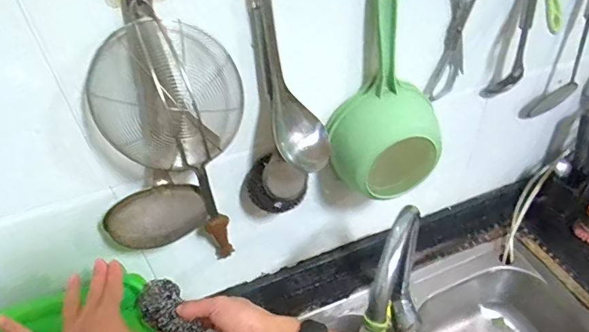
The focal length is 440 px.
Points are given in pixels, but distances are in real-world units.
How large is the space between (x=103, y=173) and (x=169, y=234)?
4.18 inches

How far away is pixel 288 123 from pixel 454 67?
28.1 centimetres

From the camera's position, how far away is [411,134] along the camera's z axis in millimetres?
576

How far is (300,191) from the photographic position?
0.626 m

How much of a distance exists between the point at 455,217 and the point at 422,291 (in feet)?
0.615

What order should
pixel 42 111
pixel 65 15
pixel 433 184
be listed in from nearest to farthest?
1. pixel 65 15
2. pixel 42 111
3. pixel 433 184

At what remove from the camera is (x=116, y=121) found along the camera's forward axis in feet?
1.561

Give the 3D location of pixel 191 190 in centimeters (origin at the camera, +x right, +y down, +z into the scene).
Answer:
(-12.6, 3.2, 56.5)

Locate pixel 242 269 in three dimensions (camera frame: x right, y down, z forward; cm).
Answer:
(-8.9, 18.3, 77.4)

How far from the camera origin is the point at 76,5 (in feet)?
1.432

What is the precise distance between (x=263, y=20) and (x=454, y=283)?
63.6 cm

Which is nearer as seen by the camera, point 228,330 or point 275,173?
point 228,330

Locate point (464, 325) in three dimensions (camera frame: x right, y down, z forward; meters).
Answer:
(0.377, 0.354, 0.915)

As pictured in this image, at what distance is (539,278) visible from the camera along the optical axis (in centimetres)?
82.8

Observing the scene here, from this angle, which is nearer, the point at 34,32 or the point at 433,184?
the point at 34,32

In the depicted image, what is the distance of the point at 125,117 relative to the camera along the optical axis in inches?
18.87

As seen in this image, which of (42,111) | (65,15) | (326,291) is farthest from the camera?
(326,291)

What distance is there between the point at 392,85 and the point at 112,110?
33.9 centimetres

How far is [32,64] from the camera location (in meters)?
0.460

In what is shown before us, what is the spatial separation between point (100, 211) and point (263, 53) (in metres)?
0.288

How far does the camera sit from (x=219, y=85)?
537 millimetres

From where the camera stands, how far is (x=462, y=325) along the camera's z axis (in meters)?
0.917

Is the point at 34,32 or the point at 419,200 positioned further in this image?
the point at 419,200
